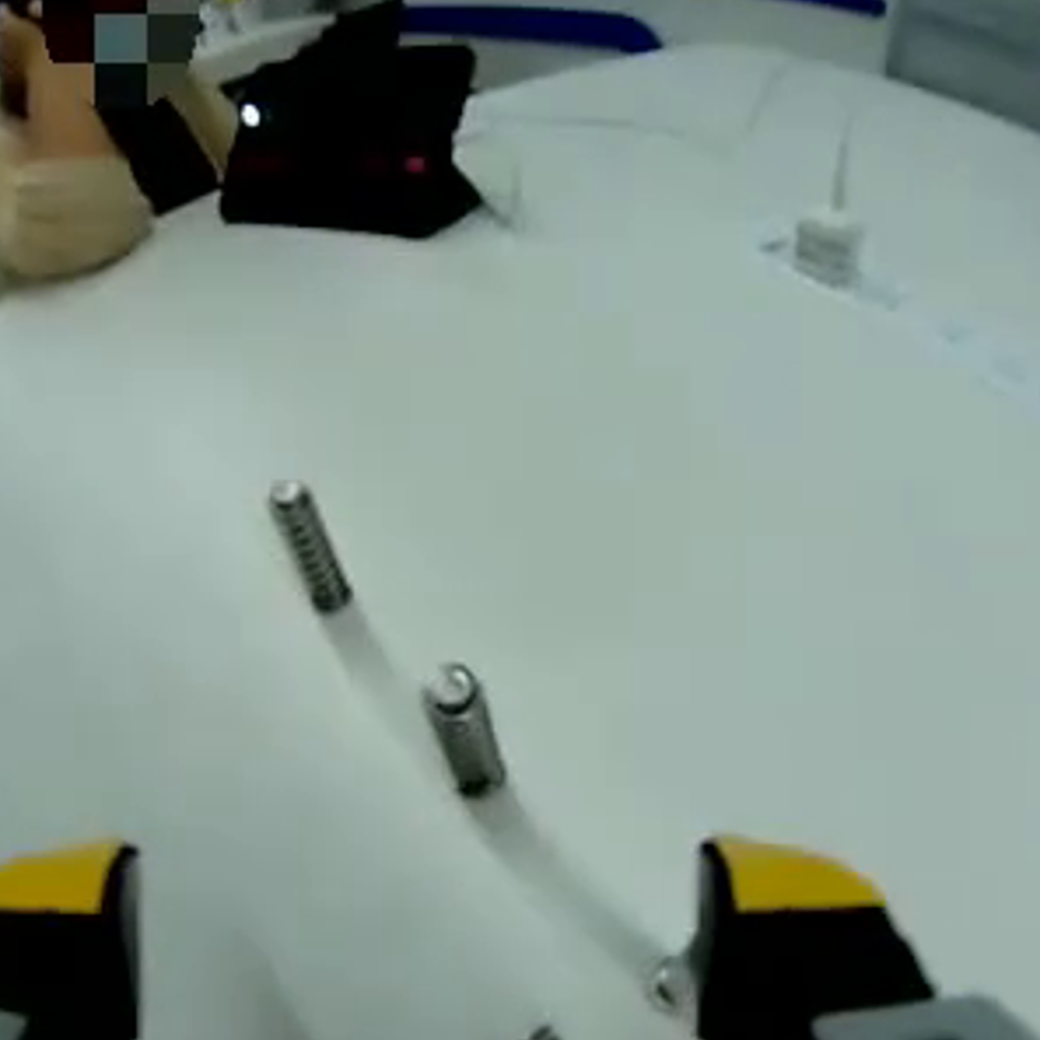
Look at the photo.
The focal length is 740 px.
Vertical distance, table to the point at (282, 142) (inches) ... 2
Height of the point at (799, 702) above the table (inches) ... 0
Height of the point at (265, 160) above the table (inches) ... 2
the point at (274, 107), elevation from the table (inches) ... 3
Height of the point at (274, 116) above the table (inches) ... 3
